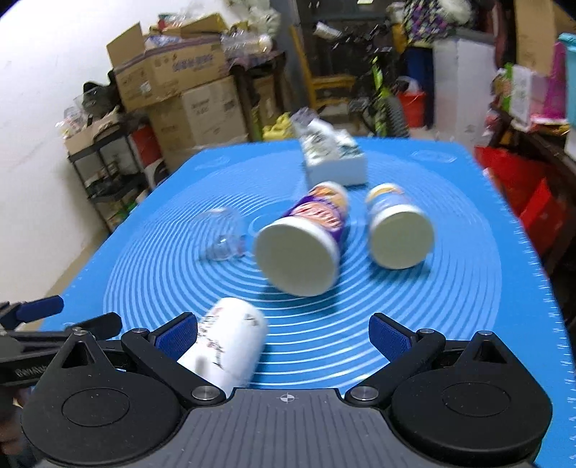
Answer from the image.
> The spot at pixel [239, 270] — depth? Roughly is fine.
The spot at pixel [239, 270] has a depth from the camera of 30 cm.
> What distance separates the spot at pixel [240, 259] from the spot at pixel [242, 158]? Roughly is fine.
The actual distance between the spot at pixel [240, 259] and the spot at pixel [242, 158] is close to 34 cm.
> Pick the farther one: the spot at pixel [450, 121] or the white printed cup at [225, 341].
Looking at the spot at pixel [450, 121] and the white printed cup at [225, 341], the one further back is the spot at pixel [450, 121].
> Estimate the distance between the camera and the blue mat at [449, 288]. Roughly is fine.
In camera coordinates, the blue mat at [449, 288] has a depth of 23 cm.
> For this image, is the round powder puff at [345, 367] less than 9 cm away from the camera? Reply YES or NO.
I don't see the round powder puff anywhere in the frame.
